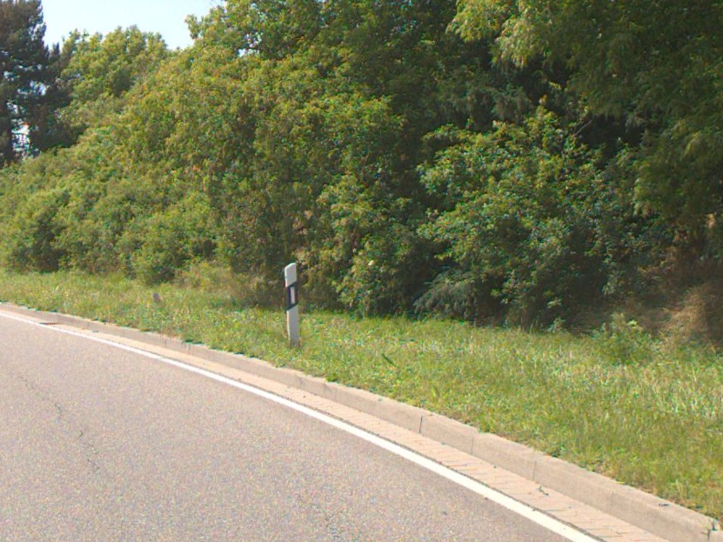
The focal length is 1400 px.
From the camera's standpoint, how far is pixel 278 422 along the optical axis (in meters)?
11.3

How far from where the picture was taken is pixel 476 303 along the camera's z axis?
2126 centimetres

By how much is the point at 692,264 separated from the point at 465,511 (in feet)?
38.0

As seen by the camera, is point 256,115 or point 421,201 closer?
point 421,201

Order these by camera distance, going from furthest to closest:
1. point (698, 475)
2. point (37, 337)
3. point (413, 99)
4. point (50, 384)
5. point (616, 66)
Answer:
point (413, 99) → point (37, 337) → point (616, 66) → point (50, 384) → point (698, 475)

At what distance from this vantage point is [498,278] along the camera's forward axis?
21.1m

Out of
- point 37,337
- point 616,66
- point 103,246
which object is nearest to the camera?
point 616,66

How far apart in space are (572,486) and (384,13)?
16445mm

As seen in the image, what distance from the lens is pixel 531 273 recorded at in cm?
1911

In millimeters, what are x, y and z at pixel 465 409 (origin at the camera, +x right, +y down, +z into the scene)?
(761, 978, 10668)

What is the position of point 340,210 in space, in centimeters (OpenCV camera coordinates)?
(-33, -91, 2220)

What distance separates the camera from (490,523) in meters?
7.48

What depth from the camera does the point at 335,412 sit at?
11.9 m

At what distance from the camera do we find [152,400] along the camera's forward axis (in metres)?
12.7

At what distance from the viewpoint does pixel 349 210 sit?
22.7m

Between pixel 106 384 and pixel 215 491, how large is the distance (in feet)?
19.1

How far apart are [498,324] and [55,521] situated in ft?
46.1

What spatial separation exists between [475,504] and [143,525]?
74.7 inches

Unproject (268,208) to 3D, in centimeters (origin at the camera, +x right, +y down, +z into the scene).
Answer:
(-183, -117, 2753)

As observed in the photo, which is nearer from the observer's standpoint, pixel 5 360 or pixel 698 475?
pixel 698 475

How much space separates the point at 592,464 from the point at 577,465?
0.10 m

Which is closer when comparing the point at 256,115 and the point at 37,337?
the point at 37,337

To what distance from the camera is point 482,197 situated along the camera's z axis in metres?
19.1
